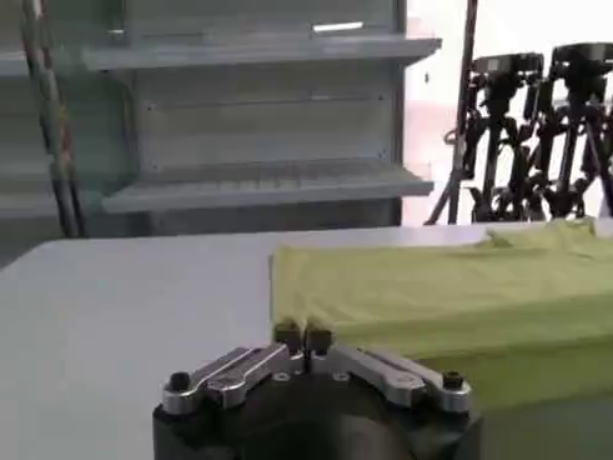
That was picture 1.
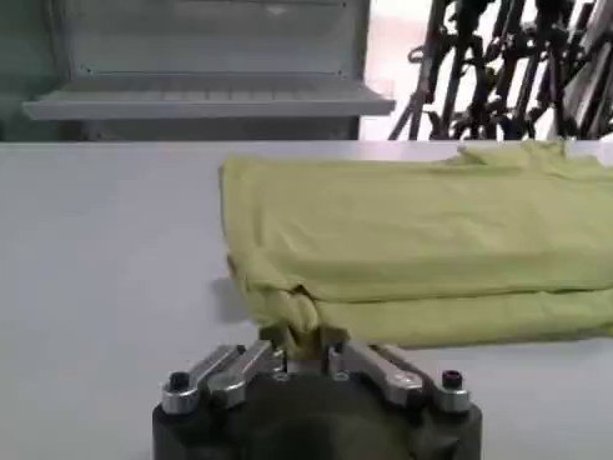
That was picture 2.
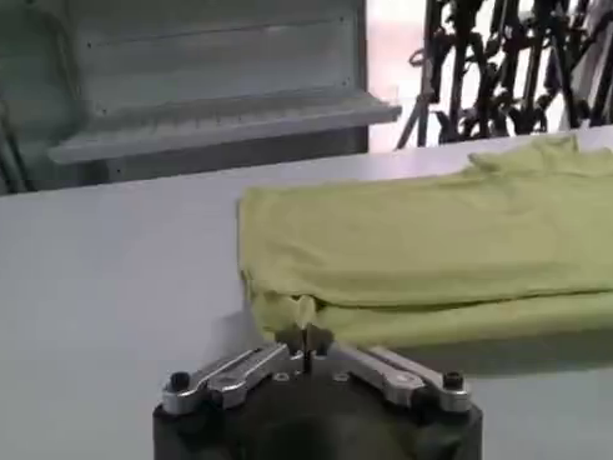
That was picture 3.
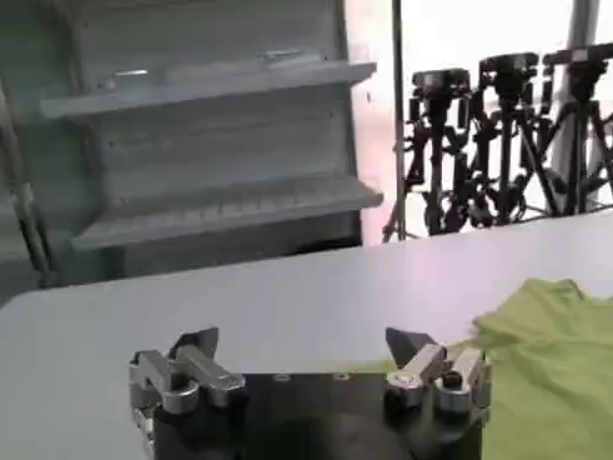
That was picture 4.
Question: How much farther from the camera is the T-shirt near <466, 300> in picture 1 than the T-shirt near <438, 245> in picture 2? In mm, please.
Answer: 86 millimetres

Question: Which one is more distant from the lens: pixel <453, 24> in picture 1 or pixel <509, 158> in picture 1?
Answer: pixel <453, 24> in picture 1

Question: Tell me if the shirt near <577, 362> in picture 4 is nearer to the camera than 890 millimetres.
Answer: yes

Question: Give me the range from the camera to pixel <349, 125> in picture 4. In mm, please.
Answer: 1504 millimetres

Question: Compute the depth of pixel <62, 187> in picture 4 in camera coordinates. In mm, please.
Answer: 1125 millimetres

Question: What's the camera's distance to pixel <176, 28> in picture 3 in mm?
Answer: 1214 millimetres

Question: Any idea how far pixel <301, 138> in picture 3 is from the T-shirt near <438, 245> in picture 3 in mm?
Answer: 1111 millimetres

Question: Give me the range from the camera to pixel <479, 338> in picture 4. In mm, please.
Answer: 430 millimetres

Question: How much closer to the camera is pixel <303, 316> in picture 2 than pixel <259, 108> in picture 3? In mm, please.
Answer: 967 millimetres

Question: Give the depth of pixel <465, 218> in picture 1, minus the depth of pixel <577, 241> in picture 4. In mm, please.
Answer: 756 millimetres

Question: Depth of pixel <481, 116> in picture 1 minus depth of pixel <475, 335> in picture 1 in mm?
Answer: 946 millimetres

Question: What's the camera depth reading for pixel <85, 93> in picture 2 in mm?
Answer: 1022 millimetres

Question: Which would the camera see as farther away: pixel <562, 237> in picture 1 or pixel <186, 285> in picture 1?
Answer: pixel <562, 237> in picture 1

